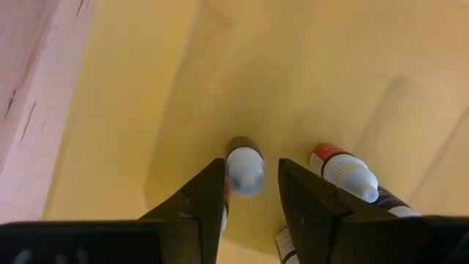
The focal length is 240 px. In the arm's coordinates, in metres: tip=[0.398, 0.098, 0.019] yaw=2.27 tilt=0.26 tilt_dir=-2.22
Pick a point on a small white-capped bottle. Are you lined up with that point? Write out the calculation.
Small white-capped bottle: at (243, 169)
Where the gripper would land: (257, 172)
Gap right in the image: about -0.006 m
Gap up in the image: about 0.004 m
Image right, in the arm's axes = (cos(yaw), sin(yaw)) = (cos(2.27), sin(2.27)) = (-0.644, 0.765)
Image up, in the arm's axes = (-sin(yaw), cos(yaw)) = (-0.765, -0.644)
Move = gap right * image right + gap up * image up = -0.006 * (-0.644, 0.765) + 0.004 * (-0.765, -0.644) = (0.001, -0.007) m
New position = tip + move = (0.398, 0.098) + (0.001, -0.007) = (0.399, 0.091) m
Distance to move = sqrt(0.001^2 + (-0.007)^2) = 0.007 m
Lined up (within 0.02 m)? 0.007 < 0.02, so yes
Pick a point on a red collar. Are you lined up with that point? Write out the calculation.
Red collar: at (344, 172)
Where the gripper would land: (257, 172)
Gap right in the image: about 0.034 m
Gap up in the image: about 0.004 m
Image right, in the arm's axes = (cos(yaw), sin(yaw)) = (cos(2.27), sin(2.27)) = (-0.644, 0.765)
Image up, in the arm's axes = (-sin(yaw), cos(yaw)) = (-0.765, -0.644)
Move = gap right * image right + gap up * image up = 0.034 * (-0.644, 0.765) + 0.004 * (-0.765, -0.644) = (-0.025, 0.023) m
New position = tip + move = (0.398, 0.098) + (-0.025, 0.023) = (0.373, 0.121) m
Distance to move = sqrt((-0.025)^2 + 0.023^2) = 0.034 m
Lined up (within 0.02 m)? 0.034 >= 0.02, so no
